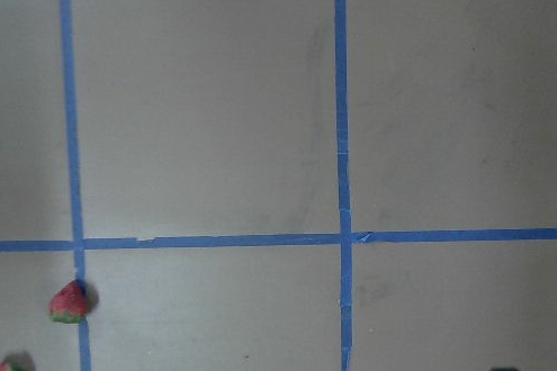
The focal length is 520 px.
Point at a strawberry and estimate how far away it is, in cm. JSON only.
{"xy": [69, 306], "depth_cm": 45.2}
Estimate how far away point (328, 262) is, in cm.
47.1
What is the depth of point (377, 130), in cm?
46.0
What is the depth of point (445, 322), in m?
0.472
